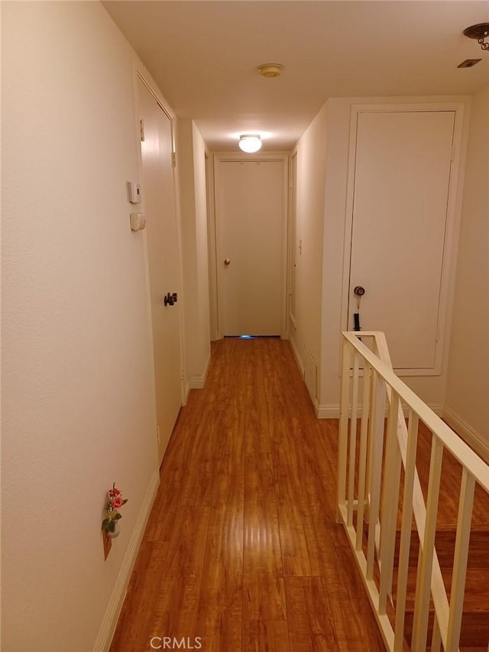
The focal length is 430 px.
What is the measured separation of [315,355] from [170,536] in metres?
1.85

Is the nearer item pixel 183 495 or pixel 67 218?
pixel 67 218

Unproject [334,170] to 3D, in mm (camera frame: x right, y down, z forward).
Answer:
(610, -1054, 2916)

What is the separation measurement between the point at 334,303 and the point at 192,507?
66.0 inches

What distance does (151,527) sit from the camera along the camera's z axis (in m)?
2.12

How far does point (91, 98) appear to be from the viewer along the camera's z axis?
4.67 ft

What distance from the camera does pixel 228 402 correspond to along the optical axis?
11.8 feet

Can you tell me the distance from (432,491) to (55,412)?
0.98m

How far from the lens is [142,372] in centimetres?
210

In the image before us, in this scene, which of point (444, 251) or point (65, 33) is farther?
point (444, 251)

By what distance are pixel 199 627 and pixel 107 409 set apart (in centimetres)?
88

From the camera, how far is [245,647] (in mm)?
1522

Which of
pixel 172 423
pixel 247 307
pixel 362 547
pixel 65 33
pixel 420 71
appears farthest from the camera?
pixel 247 307

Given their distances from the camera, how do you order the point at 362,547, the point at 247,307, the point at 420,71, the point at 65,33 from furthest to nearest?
the point at 247,307 > the point at 420,71 > the point at 362,547 > the point at 65,33

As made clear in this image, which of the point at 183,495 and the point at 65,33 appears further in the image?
the point at 183,495

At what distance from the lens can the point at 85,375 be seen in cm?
134

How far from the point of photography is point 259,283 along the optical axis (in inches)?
212

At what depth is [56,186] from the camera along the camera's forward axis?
1149 mm

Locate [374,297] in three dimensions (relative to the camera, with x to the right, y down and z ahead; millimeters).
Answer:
(943, -205, 3107)

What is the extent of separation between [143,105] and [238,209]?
10.0ft

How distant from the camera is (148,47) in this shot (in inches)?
76.7

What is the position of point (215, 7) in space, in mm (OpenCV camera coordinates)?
(-108, -1171, 1577)

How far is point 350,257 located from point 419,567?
2209mm
